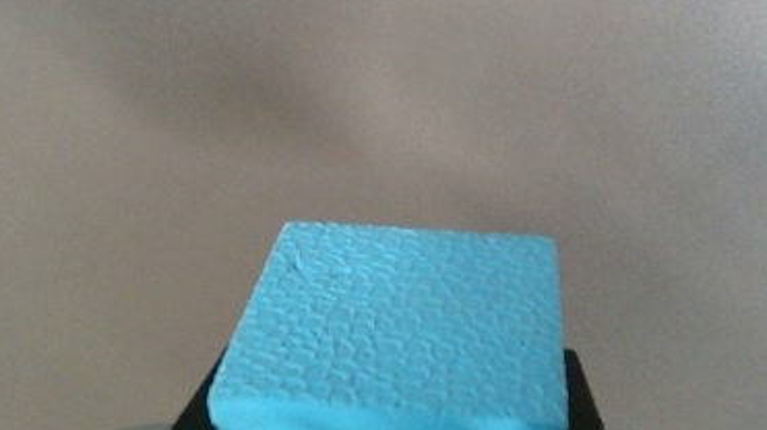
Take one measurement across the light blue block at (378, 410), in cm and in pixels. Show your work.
Physical size ≈ 5.5 cm
Opposite edges: (211, 410), (565, 410)
Size in pixels = 565 − 211 = 354 px
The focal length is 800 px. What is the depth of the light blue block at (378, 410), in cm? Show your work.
Distance from the camera = focal length × physical size / size in pixels = 800 × 5.5 / 354 = 12.4 cm
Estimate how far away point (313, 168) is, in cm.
30.4
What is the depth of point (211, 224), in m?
0.314
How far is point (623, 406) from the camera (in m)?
0.340
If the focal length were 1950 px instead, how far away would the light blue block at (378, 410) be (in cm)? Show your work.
Distance from the camera = focal length × physical size / size in pixels = 1950 × 5.5 / 354 = 30.3 cm
